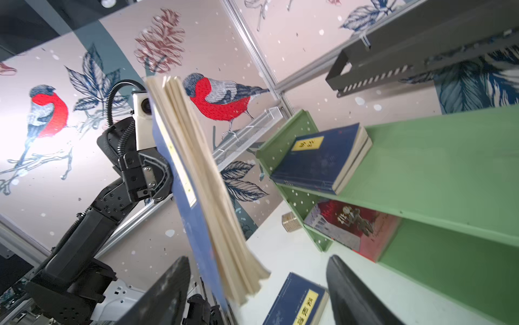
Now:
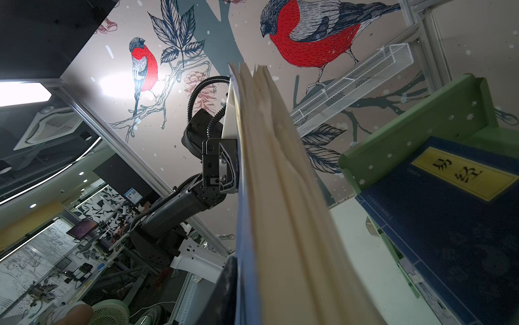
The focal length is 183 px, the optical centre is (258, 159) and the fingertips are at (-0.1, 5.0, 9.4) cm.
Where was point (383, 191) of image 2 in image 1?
[283, 167]
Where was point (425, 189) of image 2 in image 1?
[299, 156]
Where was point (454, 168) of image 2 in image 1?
[306, 144]
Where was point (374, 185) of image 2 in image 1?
[277, 167]
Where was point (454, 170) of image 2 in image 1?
[307, 144]
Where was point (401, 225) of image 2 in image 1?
[293, 173]
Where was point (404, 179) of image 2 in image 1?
[290, 158]
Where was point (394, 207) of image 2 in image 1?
[289, 169]
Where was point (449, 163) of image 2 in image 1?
[304, 143]
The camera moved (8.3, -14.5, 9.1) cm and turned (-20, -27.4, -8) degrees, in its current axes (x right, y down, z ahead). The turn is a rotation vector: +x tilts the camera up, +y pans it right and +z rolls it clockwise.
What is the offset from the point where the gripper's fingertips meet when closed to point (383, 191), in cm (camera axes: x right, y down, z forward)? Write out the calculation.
Same point in image 1: (283, 167)
Lens distortion: small
Corrected for the turn = (283, 167) rotated by (20, 27.4, 8) degrees = (395, 107)
Disparity in y = 107 - 191 = -84 px
Pixels from centre = 107 - 159 = -52 px
Depth = (focal length * move down - pixels from centre * move ahead) / disparity = (183 * (-14.5) - (-52) * 9.1) / (-84) = (-2653.5 - (-473.2)) / (-84) = -2180.3 / (-84) = 26.0 cm
Right of the camera: about 17.9 cm
Down from the camera: about 4.3 cm
Offset = (right, down, depth) - fingertips = (17.9, 4.3, 26.0) - (-0.1, 5.0, 9.4) = (18.0, -0.7, 16.6) cm
Is that point where the fingertips would close? no
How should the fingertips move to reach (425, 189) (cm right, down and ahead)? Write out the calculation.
Same point in image 1: (299, 156)
Lens distortion: small
Corrected for the turn = (299, 156) rotated by (20, 27.4, 8) degrees = (426, 93)
Disparity in y = 93 - 189 = -96 px
Pixels from centre = 93 - 159 = -66 px
Depth = (focal length * move down - pixels from centre * move ahead) / disparity = (183 * (-14.5) - (-66) * 9.1) / (-96) = (-2653.5 - (-600.6)) / (-96) = -2052.9 / (-96) = 21.4 cm
Right of the camera: about 19.6 cm
Down from the camera: about 3.3 cm
Offset = (right, down, depth) - fingertips = (19.6, 3.3, 21.4) - (-0.1, 5.0, 9.4) = (19.7, -1.7, 12.0) cm
Is that point where the fingertips would close? no
